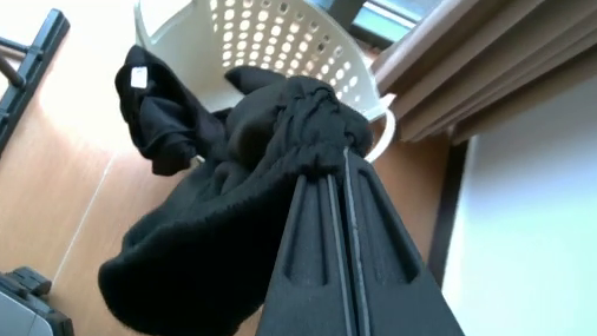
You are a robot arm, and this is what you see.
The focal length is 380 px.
Q: How much greater is the camera distance to point <50, 87> than to point <314, 44>?
Options: 0.145 m | 0.073 m
A: 0.145 m
Q: How far is point <87, 213> from where the picture was taken?
Options: 1.728 m | 0.817 m | 0.386 m | 0.182 m
A: 0.817 m
Q: Am I right that point <153, 190> is closer to the camera than point <31, 334>, or not?
Options: No | Yes
A: No
Q: I want to know how far point <24, 216> is from the camera.
Options: 3.042 m | 0.785 m | 1.546 m
A: 0.785 m
Q: What's the distance from my viewpoint to point <466, 310>?
Options: 1.396 m | 0.853 m
A: 0.853 m
Q: Give me the direct distance from point <466, 310> to point <50, 87>.
Options: 1.073 m | 2.246 m | 4.701 m | 9.840 m
A: 1.073 m
